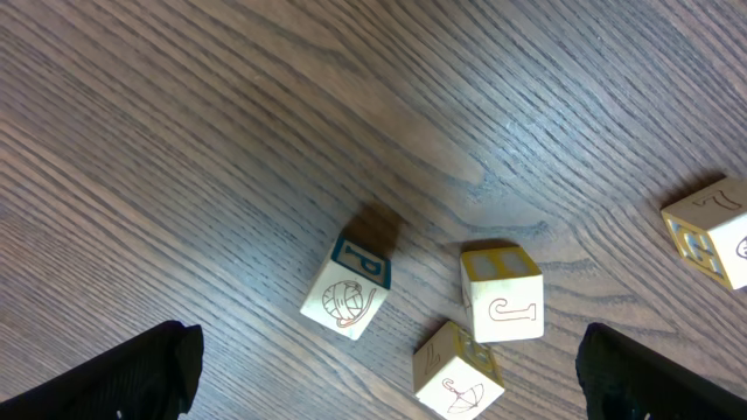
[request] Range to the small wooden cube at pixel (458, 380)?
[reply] around 174 millimetres
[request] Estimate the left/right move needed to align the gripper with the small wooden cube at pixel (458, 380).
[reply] right 39 millimetres
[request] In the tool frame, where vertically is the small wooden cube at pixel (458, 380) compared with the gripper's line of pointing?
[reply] down 74 millimetres
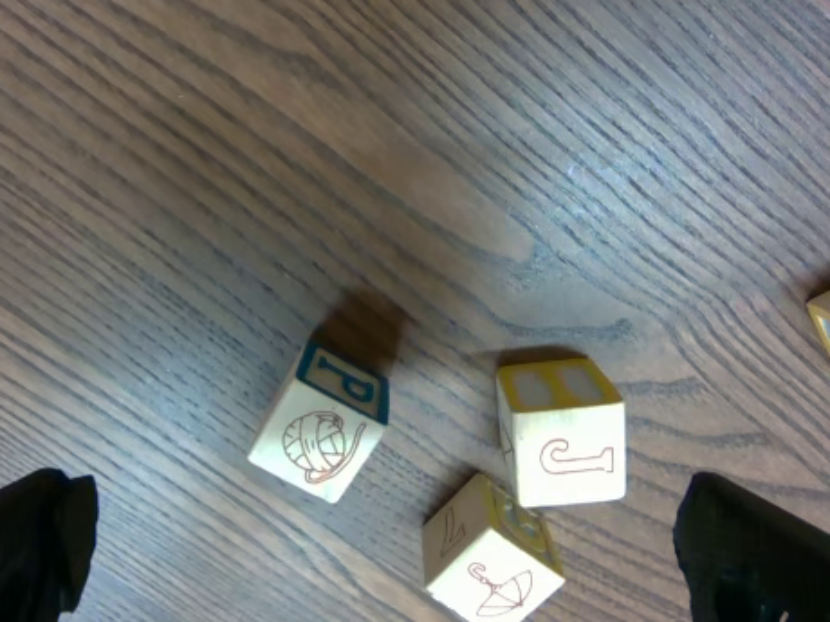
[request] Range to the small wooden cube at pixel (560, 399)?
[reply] around 161 millimetres
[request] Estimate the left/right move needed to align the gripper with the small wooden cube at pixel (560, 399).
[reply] right 55 millimetres
